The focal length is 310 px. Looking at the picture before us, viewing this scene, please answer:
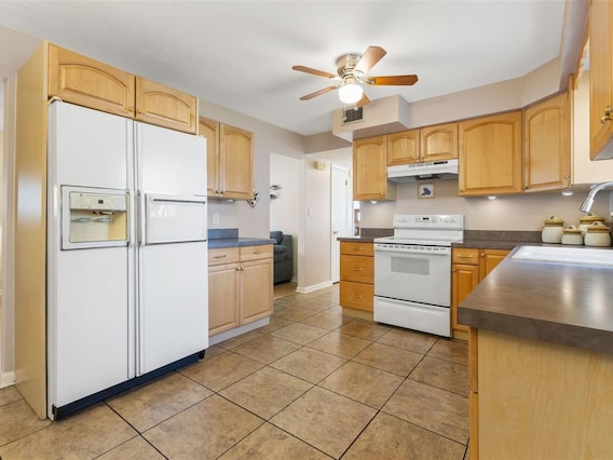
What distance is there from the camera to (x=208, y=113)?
11.4ft

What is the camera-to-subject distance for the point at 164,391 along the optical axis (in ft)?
6.85

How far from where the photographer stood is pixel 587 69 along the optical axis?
2.26 meters

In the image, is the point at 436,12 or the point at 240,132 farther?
the point at 240,132

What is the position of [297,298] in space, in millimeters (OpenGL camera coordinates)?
(-129, -997, -4520)

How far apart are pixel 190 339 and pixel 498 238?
3140 millimetres

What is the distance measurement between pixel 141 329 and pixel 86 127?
130 centimetres

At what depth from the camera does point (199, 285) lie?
2454mm

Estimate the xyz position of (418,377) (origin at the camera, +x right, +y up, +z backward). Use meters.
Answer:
(0.81, -1.07, -2.22)

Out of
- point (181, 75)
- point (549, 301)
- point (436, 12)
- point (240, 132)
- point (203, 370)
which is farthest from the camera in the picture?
point (240, 132)

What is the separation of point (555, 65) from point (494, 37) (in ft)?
2.26

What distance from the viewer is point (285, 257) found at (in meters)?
5.57

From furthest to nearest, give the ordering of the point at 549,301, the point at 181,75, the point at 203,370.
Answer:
the point at 181,75
the point at 203,370
the point at 549,301

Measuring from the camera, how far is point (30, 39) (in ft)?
7.16

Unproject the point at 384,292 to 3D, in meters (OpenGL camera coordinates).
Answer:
(0.85, -0.67, -3.33)

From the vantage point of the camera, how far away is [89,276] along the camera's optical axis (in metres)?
1.86

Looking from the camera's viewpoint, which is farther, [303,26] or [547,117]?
[547,117]

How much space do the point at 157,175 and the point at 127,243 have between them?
0.50 m

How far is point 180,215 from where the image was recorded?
2313 mm

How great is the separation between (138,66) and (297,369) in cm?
281

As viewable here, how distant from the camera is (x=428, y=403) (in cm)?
190

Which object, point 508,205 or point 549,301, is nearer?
point 549,301

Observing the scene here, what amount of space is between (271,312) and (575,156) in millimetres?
3008
